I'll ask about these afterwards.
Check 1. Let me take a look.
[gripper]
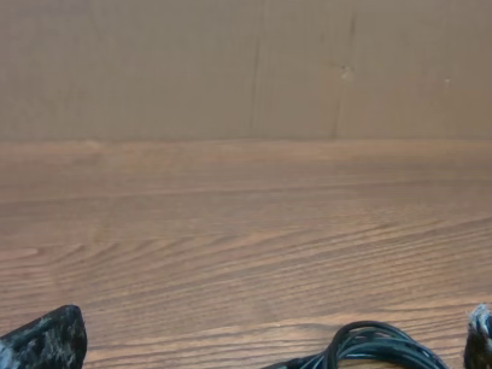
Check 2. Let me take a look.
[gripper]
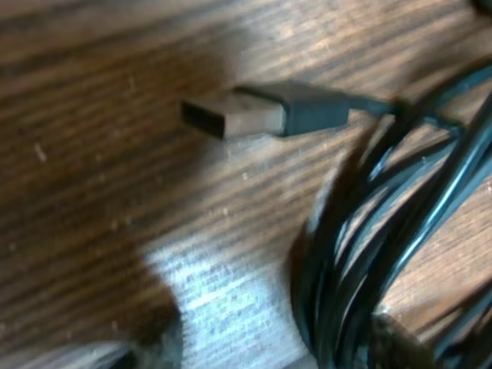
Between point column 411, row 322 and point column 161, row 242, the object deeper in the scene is point column 411, row 322.
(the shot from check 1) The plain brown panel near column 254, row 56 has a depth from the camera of 0.586 metres.
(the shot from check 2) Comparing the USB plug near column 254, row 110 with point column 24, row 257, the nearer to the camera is the USB plug near column 254, row 110.
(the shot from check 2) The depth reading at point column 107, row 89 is 0.074 metres.
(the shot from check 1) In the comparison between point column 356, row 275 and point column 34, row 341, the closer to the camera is point column 34, row 341.
